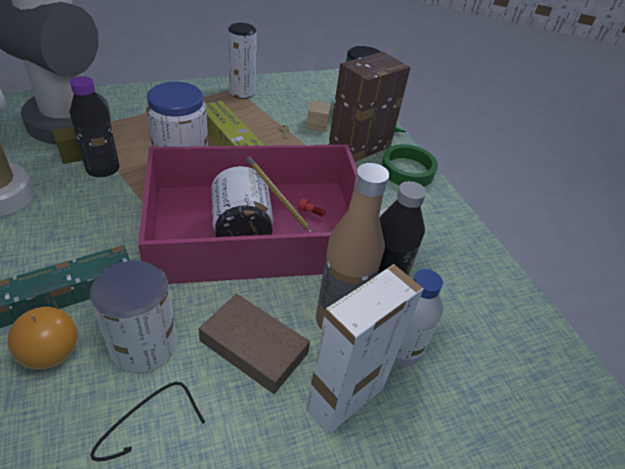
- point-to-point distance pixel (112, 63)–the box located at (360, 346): 2.426 metres
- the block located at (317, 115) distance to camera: 0.906 metres
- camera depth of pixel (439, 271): 0.696 metres
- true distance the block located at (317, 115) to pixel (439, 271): 0.385 metres
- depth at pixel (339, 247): 0.504 metres
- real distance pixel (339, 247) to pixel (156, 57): 2.335 metres
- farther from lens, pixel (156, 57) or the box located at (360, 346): pixel (156, 57)
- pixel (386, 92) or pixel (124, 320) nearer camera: pixel (124, 320)
